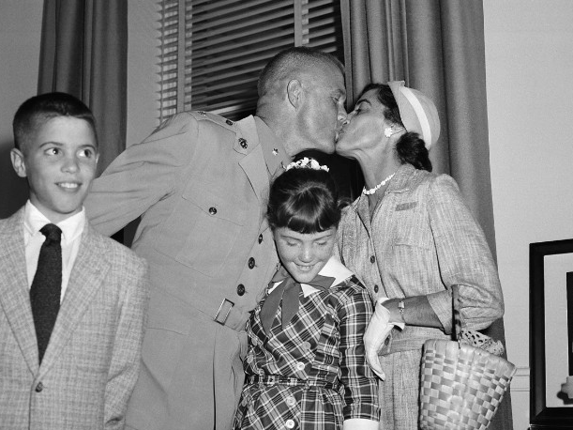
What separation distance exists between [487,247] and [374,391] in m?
0.46

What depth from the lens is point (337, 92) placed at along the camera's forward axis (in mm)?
2394

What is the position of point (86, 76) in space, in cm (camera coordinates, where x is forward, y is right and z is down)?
(265, -62, -43)

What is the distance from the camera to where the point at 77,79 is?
264 centimetres

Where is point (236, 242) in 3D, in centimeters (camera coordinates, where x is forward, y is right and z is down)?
(213, -12, 7)

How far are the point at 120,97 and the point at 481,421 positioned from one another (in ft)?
5.02

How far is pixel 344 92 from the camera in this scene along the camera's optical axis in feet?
7.97

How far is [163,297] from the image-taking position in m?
2.06

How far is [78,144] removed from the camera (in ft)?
5.77

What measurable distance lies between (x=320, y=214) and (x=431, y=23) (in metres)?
0.97

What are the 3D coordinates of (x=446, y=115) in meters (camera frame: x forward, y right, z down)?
(2.71, 0.50, -0.31)

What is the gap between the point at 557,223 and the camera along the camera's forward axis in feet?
8.22

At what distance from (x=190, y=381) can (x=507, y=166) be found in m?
1.20

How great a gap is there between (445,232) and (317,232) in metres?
0.33

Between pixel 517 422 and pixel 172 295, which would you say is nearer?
pixel 172 295

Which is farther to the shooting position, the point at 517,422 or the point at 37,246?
the point at 517,422

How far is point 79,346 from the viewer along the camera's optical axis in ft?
5.70

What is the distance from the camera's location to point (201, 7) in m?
2.79

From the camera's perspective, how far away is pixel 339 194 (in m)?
2.25

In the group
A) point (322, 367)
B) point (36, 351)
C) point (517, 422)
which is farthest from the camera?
point (517, 422)

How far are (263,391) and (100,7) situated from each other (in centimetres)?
137

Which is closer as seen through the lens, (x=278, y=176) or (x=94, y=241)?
(x=94, y=241)

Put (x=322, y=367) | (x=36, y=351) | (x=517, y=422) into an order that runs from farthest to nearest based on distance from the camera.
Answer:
(x=517, y=422), (x=322, y=367), (x=36, y=351)
